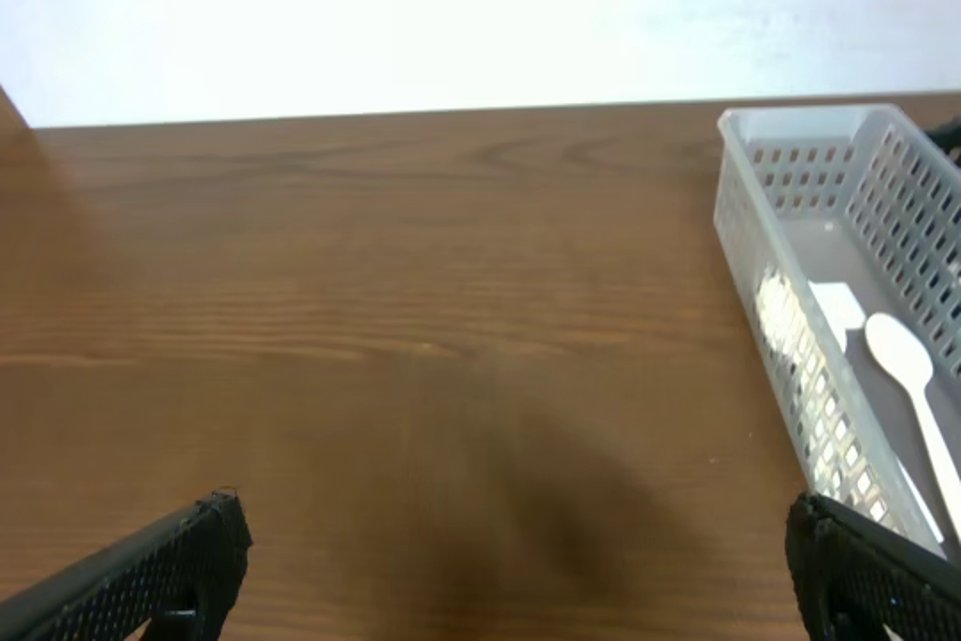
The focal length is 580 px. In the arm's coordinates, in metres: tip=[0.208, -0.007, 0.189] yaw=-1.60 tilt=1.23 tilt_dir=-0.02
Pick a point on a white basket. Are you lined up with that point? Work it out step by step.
White basket: pixel (746, 212)
Going straight down, the gripper lands: below the picture
Error right in the picture ≈ 0.148 m
Error up in the picture ≈ 0.268 m
Picture right, in the arm's axes = (cos(yaw), sin(yaw)) = (cos(-1.60), sin(-1.60)) = (-0.029, -1.000)
Picture up, in the arm's axes = (-sin(yaw), cos(yaw)) = (1.000, -0.029)
Move = error right × picture right + error up × picture up = 0.148 × (-0.029, -1.000) + 0.268 × (1.000, -0.029) = (0.264, -0.156) m
New position = tip + move = (0.208, -0.007) + (0.264, -0.156) = (0.472, -0.163) m
Length of the move = √(0.264² + (-0.156)²) = 0.307 m
Lined up (within 0.02 m)? 0.307 ≥ 0.02, so no
